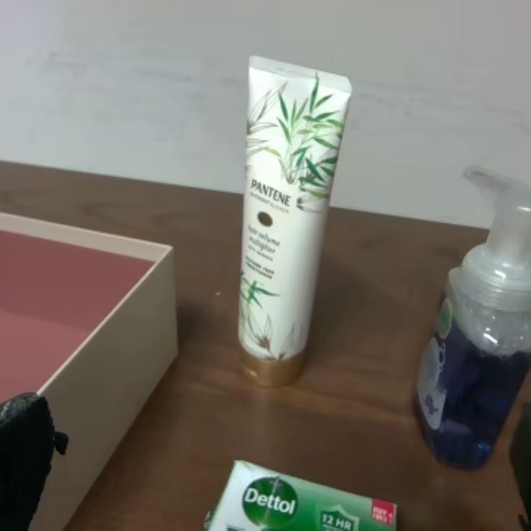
From the camera's view, is the bottle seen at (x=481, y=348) positioned to the right of the gripper? Yes or no?
yes
From the camera's view, to reach the tube, which way must the bottle travel horizontally?
left
The bottle doesn't move. Which direction in the frame, up or down, does the tube have to travel to reach it?
down
